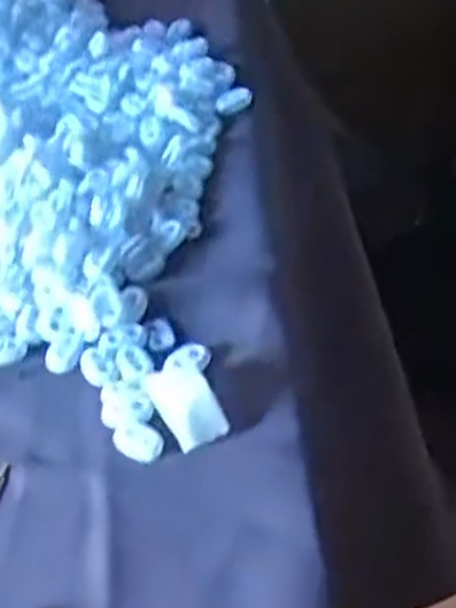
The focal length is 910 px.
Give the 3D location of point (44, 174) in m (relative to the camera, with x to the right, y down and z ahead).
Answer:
(-0.099, -0.068, 0.508)

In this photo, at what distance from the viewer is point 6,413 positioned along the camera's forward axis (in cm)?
40.4

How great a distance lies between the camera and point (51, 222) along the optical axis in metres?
0.476

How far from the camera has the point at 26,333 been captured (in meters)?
0.435

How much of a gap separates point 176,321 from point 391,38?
2.985 feet

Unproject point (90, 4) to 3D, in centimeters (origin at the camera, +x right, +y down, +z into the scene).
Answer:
(-9.6, -20.2, 67.4)

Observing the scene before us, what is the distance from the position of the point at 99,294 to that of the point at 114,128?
0.144 metres

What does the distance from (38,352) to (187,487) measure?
10.9 centimetres

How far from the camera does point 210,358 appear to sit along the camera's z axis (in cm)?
41.8

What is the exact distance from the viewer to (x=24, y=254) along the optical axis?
0.466m

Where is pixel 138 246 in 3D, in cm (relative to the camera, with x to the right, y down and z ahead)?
(-4.6, -2.8, 47.2)

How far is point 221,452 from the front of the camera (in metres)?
0.378

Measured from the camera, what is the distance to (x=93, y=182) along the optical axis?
1.646ft

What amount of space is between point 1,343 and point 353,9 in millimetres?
898

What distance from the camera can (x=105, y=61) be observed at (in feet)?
1.965

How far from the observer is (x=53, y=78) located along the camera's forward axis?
0.592m
